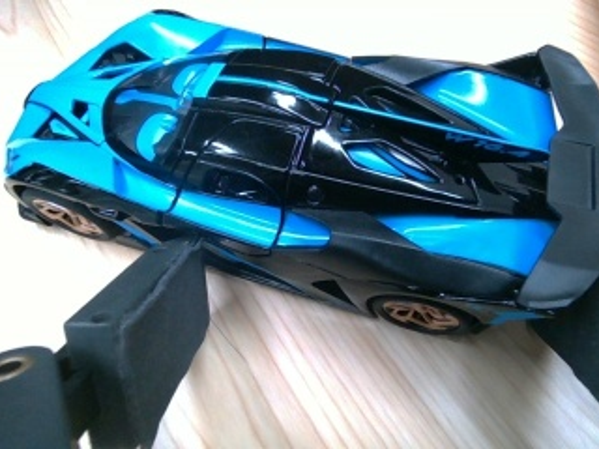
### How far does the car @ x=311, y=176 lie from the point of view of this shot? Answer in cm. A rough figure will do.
8 cm

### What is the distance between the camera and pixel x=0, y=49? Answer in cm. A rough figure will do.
16 cm

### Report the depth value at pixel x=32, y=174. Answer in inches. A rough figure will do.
4 in

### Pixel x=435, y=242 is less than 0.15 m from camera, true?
yes

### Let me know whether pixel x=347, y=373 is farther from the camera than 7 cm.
yes

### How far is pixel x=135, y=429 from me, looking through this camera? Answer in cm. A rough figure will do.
6 cm

